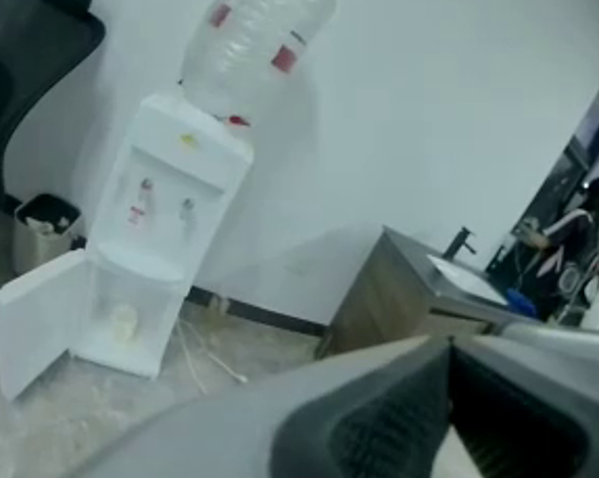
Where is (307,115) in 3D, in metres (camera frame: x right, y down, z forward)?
(0.012, -0.453, 1.152)

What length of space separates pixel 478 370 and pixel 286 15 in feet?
2.637

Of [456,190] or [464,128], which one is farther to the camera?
[456,190]

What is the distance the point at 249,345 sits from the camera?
140.2 cm

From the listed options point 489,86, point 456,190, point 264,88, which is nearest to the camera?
point 264,88

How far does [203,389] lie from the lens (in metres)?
1.103

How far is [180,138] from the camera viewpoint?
0.724m

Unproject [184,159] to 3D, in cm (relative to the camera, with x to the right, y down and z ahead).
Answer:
(-26.8, -17.1, 74.8)

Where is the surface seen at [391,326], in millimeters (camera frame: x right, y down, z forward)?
(300, 314, 1076)

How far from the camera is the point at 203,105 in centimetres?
76.7

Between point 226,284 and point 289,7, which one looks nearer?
point 289,7

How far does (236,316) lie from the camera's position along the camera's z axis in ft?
5.002

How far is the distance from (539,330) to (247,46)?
2.601ft

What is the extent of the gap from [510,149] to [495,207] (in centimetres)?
34.5

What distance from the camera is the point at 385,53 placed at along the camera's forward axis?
1.058 m

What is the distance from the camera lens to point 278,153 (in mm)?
1210

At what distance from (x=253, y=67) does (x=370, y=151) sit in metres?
0.665

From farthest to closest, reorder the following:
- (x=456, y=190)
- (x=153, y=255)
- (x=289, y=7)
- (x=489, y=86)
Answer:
(x=456, y=190)
(x=489, y=86)
(x=153, y=255)
(x=289, y=7)

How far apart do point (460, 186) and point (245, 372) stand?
124.6 centimetres

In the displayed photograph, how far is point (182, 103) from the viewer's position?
76.2cm

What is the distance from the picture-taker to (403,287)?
1.066 meters

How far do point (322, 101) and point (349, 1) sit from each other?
0.390m

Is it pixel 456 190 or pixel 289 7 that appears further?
pixel 456 190
